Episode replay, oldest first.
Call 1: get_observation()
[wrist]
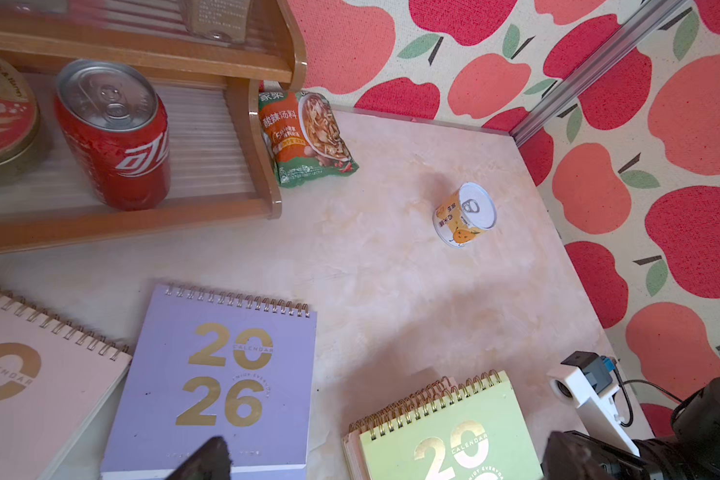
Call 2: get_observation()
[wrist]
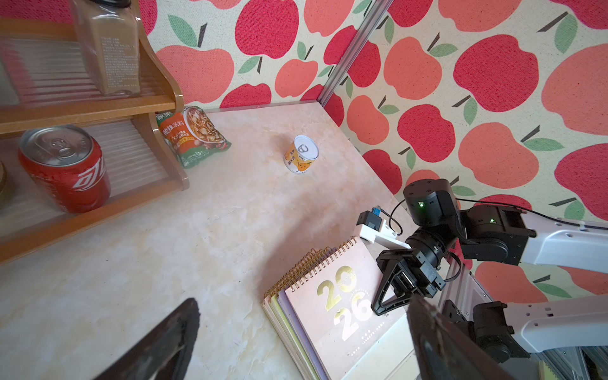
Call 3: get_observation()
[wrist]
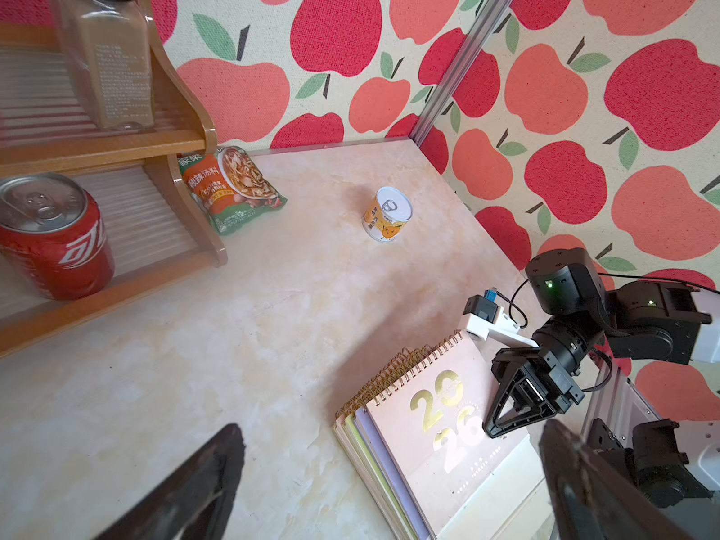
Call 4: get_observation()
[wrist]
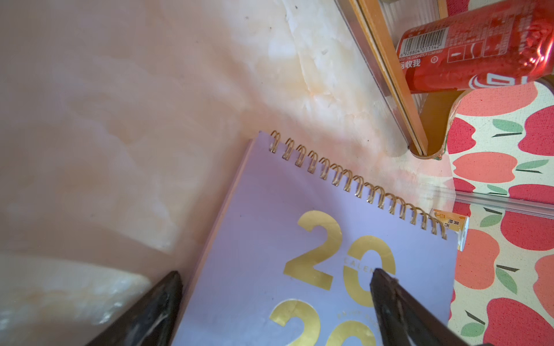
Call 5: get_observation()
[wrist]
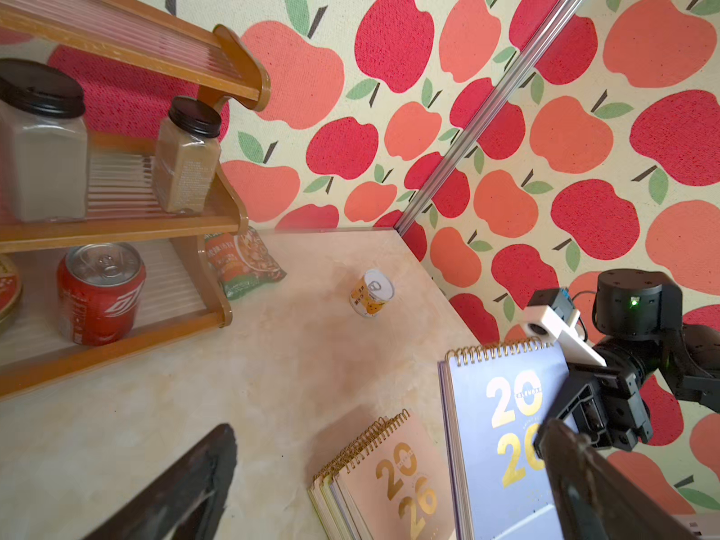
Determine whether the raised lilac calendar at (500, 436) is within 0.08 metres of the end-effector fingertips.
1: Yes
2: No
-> 2: No
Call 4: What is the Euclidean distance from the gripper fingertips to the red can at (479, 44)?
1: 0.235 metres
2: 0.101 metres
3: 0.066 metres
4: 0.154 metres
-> 1: 0.235 metres
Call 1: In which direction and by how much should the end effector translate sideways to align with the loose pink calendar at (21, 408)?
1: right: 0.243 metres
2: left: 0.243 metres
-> 2: left: 0.243 metres
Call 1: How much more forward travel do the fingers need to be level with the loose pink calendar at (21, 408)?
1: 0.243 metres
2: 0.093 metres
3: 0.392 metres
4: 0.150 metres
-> 2: 0.093 metres
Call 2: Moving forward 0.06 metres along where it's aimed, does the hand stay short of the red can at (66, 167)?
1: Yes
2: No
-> 1: Yes
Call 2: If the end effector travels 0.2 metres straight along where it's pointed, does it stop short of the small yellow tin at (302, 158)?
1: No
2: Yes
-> 2: Yes
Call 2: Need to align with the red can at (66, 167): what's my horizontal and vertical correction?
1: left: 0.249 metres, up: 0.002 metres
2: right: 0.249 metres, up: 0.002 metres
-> 1: left: 0.249 metres, up: 0.002 metres
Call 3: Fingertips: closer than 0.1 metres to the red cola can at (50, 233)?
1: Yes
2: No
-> 2: No
